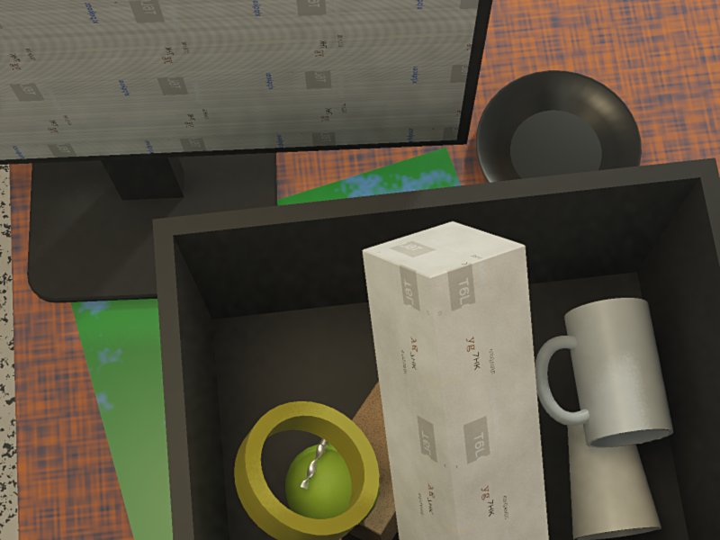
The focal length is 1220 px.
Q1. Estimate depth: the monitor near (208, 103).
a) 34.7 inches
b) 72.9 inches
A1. a

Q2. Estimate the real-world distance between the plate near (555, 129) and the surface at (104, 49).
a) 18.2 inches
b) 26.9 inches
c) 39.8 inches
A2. a

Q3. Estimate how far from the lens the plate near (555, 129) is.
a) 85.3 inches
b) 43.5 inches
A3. b

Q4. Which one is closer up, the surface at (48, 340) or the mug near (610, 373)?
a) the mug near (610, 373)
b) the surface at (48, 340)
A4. a

